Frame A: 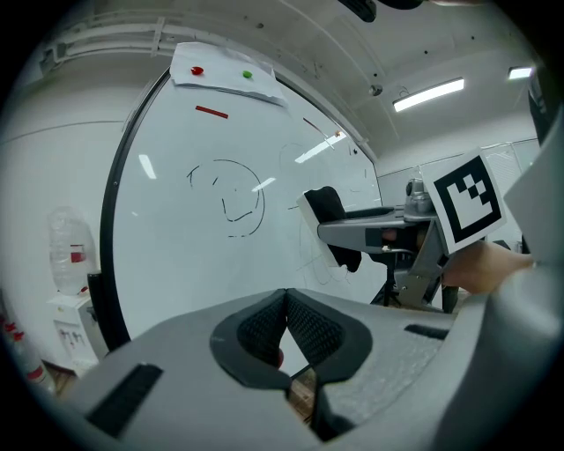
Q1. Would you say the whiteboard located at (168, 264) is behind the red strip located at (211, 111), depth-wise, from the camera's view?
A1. Nope

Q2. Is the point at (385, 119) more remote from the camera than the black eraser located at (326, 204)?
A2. Yep

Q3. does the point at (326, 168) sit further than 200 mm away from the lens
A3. Yep

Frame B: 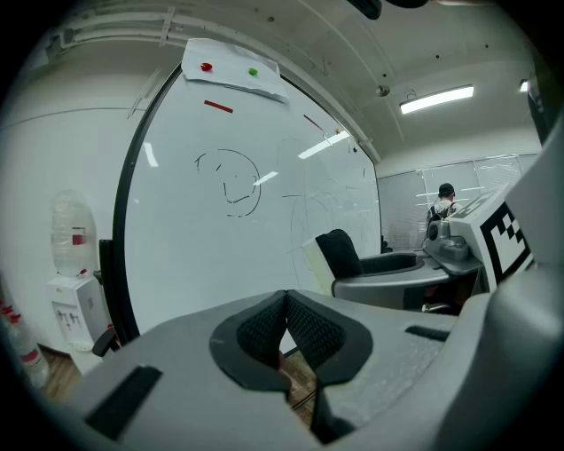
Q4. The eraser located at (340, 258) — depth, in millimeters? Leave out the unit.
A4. 127

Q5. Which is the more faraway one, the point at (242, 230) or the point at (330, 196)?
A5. point at (330, 196)

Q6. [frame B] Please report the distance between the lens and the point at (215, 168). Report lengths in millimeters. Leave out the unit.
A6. 213

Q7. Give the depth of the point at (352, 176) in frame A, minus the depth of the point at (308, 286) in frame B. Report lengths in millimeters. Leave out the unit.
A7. 190

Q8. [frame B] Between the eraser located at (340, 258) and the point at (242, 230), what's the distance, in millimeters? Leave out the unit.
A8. 176

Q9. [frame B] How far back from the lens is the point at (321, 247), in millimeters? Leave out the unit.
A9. 130

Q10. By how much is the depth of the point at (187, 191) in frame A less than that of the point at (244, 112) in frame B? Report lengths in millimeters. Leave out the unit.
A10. 88

